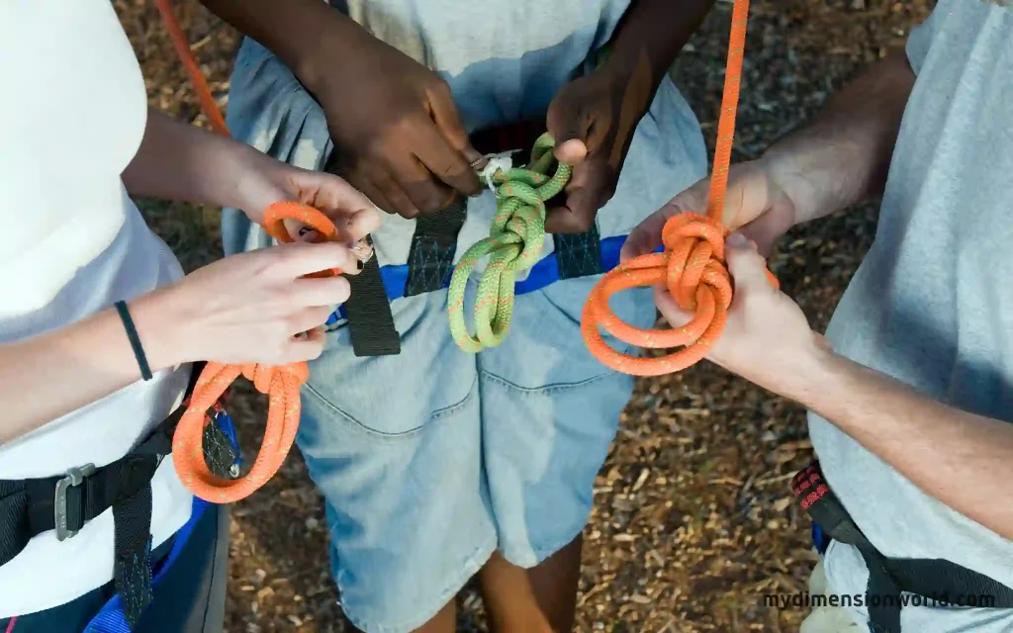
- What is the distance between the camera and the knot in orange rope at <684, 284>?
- 997 millimeters
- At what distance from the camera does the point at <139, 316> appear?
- 1014 millimeters
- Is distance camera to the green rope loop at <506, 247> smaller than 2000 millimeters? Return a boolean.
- true
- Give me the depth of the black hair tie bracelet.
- 1010 millimeters
